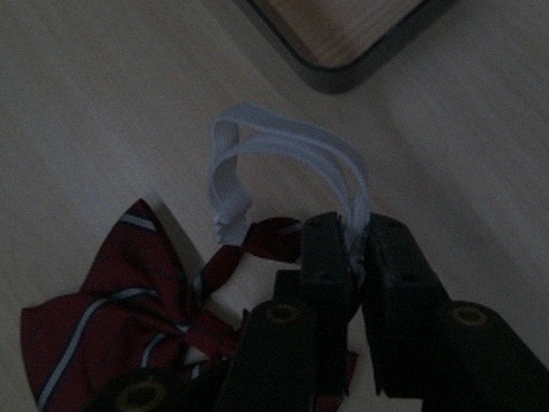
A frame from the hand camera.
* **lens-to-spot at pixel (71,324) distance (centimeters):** 19.5
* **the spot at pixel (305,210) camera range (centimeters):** 19.2
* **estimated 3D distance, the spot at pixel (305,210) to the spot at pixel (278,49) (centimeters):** 7.4
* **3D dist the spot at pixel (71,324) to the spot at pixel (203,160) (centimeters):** 9.5
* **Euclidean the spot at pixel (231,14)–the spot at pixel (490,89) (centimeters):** 12.6
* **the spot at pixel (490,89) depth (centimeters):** 18.1
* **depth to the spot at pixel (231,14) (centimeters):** 20.5
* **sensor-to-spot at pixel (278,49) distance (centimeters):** 19.0
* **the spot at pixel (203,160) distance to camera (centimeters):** 20.2
